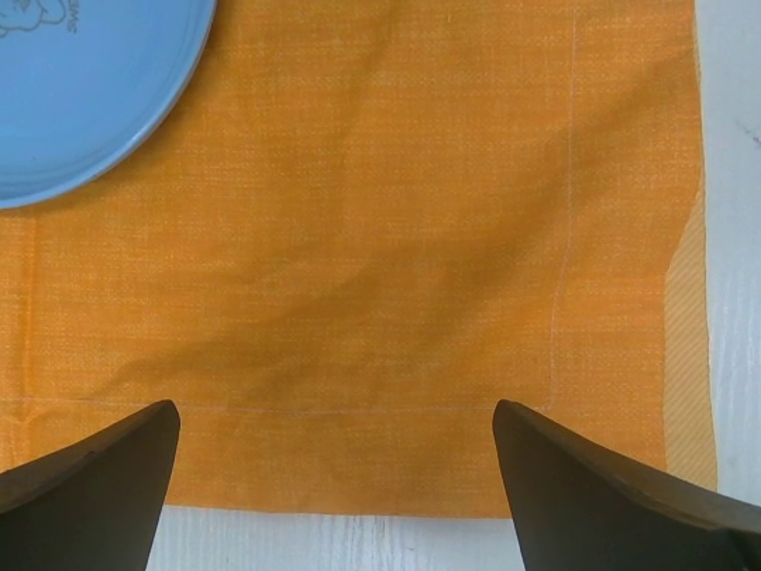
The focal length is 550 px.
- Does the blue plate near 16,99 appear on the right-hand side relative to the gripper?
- No.
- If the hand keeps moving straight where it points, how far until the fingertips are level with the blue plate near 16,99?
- 0.161 meters.
